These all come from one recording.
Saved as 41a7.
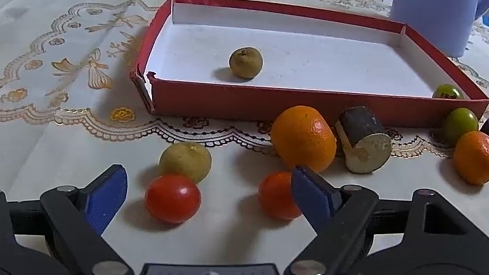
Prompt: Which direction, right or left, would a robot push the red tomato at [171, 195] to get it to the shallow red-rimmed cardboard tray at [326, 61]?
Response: right

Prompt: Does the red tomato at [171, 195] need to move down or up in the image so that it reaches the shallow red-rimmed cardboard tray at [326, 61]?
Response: up

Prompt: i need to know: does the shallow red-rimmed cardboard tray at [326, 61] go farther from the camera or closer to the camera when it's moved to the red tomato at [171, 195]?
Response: closer

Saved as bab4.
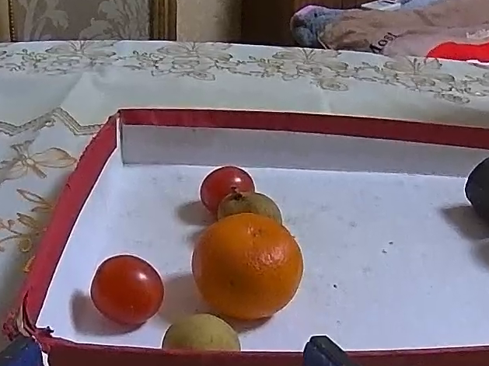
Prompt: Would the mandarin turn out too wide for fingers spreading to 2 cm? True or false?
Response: true

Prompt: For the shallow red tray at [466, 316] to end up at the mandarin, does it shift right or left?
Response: left

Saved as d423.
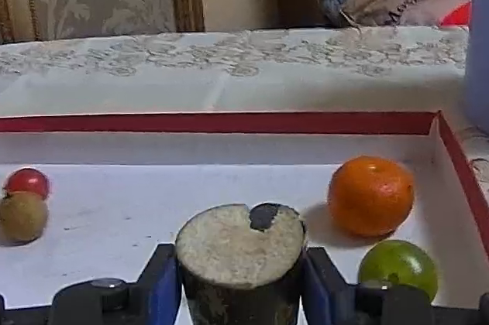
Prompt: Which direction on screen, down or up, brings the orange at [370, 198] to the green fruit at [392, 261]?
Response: down

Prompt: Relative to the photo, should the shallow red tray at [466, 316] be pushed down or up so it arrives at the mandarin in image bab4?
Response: up

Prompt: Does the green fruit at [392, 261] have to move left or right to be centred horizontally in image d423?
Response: left

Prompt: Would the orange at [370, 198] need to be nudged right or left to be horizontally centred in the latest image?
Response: left

